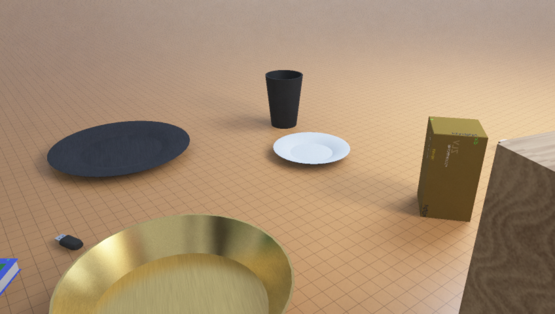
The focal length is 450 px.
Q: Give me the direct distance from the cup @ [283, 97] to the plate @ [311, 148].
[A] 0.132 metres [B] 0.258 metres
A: [A]
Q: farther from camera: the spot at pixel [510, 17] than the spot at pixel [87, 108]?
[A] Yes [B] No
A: [A]
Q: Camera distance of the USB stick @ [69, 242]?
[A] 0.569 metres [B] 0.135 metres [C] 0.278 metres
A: [A]
